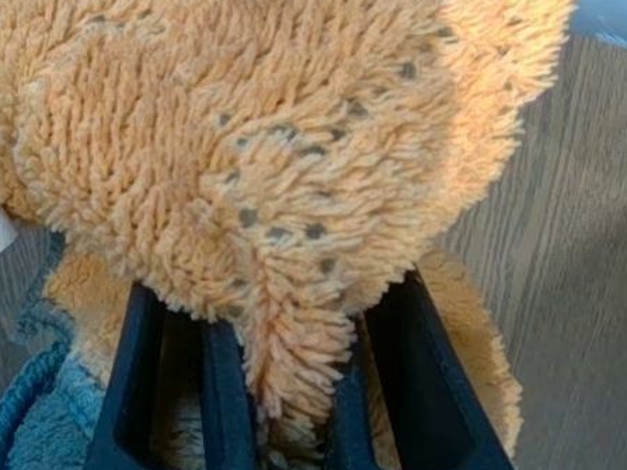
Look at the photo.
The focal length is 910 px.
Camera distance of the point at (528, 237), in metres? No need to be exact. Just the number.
0.42
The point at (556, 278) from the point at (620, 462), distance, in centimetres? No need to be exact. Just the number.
11
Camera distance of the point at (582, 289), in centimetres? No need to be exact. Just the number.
43
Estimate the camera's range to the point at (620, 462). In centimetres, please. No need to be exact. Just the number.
47
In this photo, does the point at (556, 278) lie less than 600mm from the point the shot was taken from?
yes
